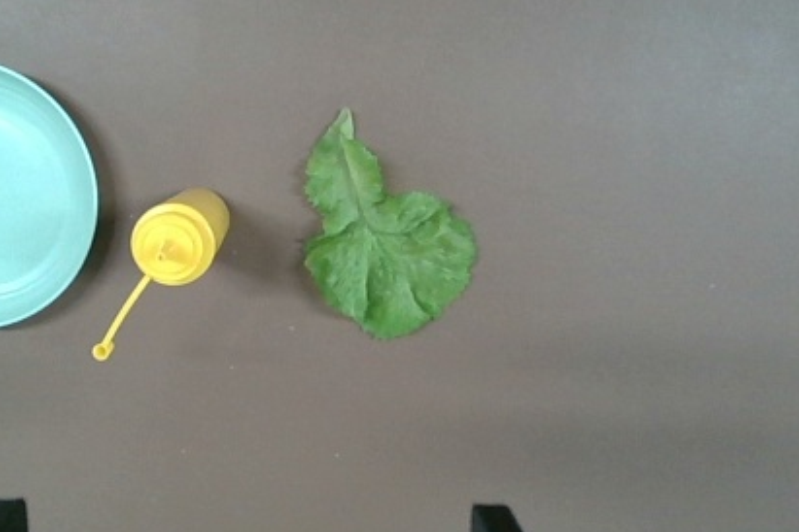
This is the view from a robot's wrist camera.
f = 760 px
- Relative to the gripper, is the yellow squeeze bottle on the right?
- No
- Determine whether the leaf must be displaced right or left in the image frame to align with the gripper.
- Left
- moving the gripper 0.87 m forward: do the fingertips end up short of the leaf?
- No
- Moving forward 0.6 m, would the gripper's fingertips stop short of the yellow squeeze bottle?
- No
